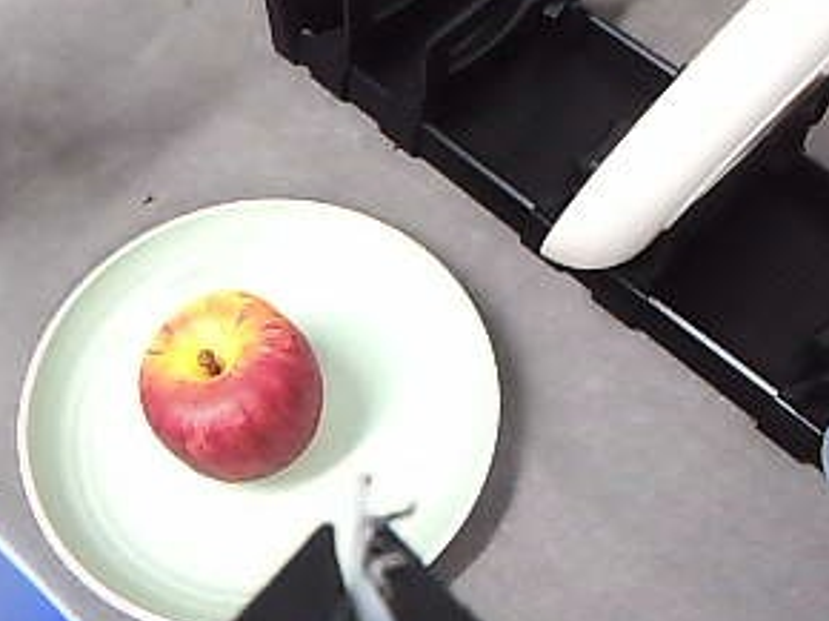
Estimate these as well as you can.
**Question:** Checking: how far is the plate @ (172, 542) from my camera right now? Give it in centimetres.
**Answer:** About 51.9 cm

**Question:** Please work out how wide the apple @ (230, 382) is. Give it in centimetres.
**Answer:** About 7.3 cm

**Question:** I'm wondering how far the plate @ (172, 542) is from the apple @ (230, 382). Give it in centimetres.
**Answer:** About 7.6 cm

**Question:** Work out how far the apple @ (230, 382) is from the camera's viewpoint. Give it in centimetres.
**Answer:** About 49.1 cm

